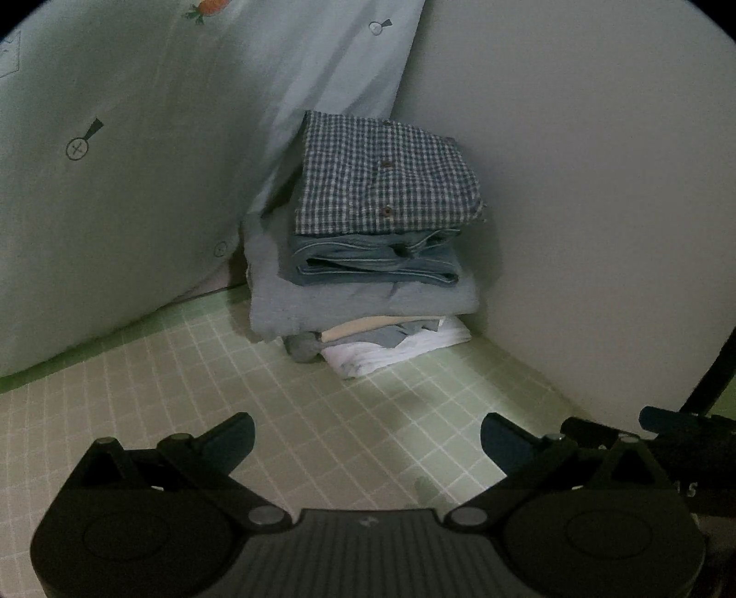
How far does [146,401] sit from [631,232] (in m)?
0.66

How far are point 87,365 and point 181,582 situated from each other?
529 millimetres

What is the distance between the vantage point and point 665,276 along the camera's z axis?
0.31 metres

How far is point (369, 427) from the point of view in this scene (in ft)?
1.34

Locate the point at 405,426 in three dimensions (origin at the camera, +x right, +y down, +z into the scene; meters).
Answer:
(0.040, 0.118, 0.417)

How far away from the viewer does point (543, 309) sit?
0.48 meters

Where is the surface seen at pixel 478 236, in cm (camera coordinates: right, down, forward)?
(17.2, -15.5, 53.1)

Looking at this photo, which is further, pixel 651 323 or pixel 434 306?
pixel 434 306

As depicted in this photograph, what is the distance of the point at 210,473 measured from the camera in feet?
0.24

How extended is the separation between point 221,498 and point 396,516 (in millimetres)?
38

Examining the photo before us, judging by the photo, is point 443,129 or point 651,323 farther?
point 443,129

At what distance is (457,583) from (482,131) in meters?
0.55

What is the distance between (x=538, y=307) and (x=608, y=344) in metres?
0.13

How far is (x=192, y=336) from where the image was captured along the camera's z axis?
0.48 meters

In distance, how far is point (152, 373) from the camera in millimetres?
407

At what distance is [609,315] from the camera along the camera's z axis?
1.309ft

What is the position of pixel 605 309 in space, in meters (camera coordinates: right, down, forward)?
(0.323, -0.031, 0.401)

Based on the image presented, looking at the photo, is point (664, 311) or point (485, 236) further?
point (485, 236)

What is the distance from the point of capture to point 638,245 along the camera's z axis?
1.094 feet

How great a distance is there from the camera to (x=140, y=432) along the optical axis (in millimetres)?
328

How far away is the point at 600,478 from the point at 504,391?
45.5 centimetres
